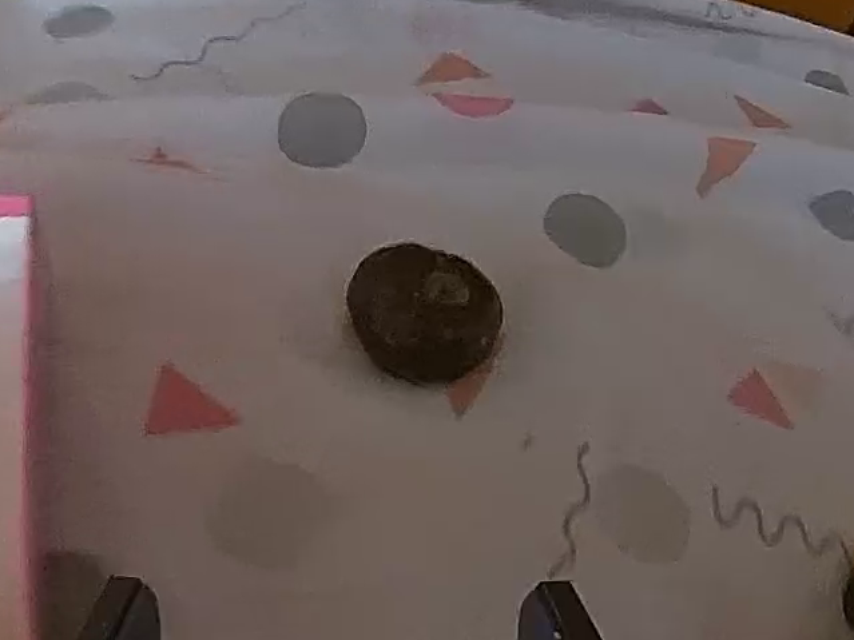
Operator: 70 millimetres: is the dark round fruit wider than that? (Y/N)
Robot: N
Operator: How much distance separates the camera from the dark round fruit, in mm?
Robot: 222 millimetres
